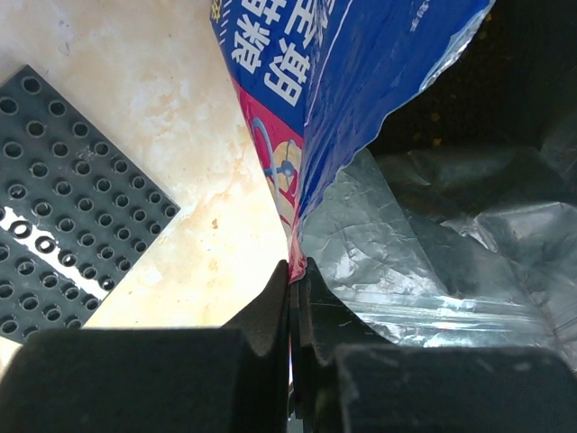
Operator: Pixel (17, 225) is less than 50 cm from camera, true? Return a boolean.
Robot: True
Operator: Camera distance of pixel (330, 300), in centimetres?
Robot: Approx. 10 cm
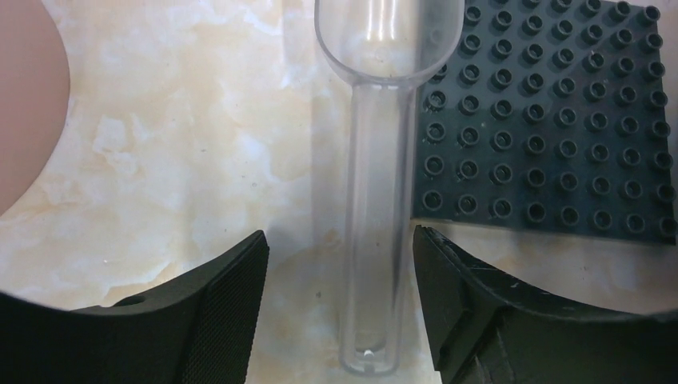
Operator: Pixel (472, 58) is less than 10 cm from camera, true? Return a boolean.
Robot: False
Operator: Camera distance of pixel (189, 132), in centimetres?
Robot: Approx. 16 cm
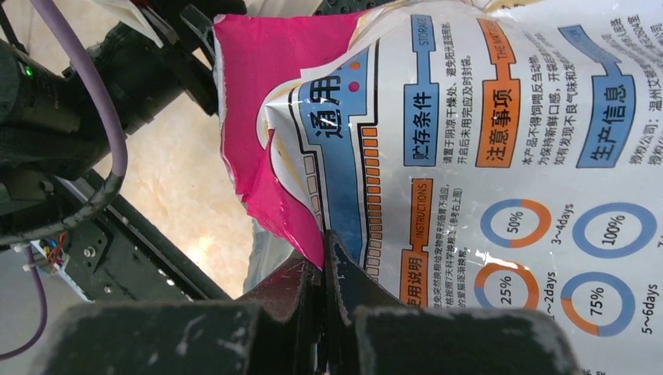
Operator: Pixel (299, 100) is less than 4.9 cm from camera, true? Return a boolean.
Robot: False
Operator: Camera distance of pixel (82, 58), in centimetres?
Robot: Approx. 17 cm
